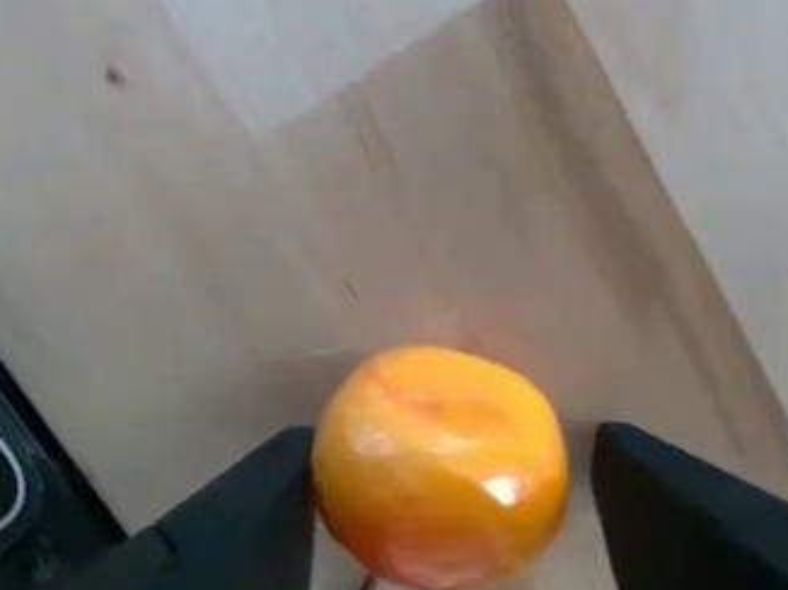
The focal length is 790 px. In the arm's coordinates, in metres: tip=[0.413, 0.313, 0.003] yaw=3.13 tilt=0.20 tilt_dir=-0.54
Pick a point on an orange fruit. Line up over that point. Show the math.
Orange fruit: pixel (441, 470)
Going straight down, the gripper lands at: (470, 451)
Offset right in the image ≈ -0.002 m
Offset up in the image ≈ 0.006 m, after correcting for the viewing angle (in raw pixels, the point is below the landing spot)
Image right, in the arm's axes = (cos(yaw), sin(yaw)) = (cos(3.13), sin(3.13)) = (-1.000, 0.012)
Image up, in the arm's axes = (-sin(yaw), cos(yaw)) = (-0.012, -1.000)
Move = offset right × image right + offset up × image up = -0.002 × (-1.000, 0.012) + 0.006 × (-0.012, -1.000) = (0.002, -0.006) m
New position = tip + move = (0.413, 0.313) + (0.002, -0.006) = (0.415, 0.307) m
Distance to move = √(0.002² + (-0.006)²) = 0.006 m
Lined up before the move (within 0.02 m)? 0.006 < 0.02, so yes
